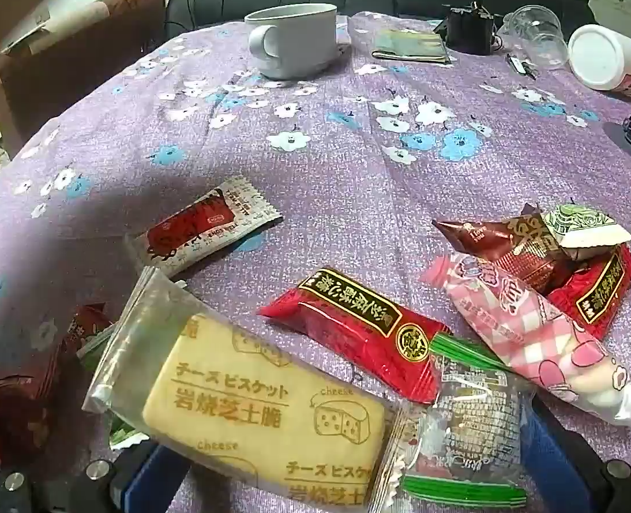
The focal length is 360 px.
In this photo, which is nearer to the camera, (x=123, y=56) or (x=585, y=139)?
(x=585, y=139)

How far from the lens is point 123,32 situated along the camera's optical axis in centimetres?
125.9

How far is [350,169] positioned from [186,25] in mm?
1684

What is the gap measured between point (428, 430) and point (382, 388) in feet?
0.078

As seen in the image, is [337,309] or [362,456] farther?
[337,309]

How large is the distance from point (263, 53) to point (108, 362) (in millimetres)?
286

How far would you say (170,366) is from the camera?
0.077 metres

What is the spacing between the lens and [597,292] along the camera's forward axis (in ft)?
0.335

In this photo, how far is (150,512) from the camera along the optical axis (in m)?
0.065

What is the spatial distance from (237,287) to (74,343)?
0.079 meters

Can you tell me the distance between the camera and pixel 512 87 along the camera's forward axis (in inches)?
11.20

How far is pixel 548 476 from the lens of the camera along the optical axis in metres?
0.065

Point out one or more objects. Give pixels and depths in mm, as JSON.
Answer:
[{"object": "white-red packet", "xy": [201, 232], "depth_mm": 161}, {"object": "white mug", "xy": [293, 38], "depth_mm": 269}, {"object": "red packet", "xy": [362, 333], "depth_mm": 111}, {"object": "cheese biscuit packet", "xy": [259, 408], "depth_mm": 78}, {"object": "pink packet", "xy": [535, 344], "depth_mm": 85}, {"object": "purple flowered tablecloth", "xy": [362, 143], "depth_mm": 208}]

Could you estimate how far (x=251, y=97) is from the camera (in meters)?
0.276

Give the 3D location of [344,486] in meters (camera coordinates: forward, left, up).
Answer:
(0.076, -0.006, -0.058)

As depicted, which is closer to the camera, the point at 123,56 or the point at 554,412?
the point at 554,412

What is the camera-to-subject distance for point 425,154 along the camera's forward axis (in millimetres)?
195

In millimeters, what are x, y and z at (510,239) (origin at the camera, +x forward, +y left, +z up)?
(116, -70, 7)
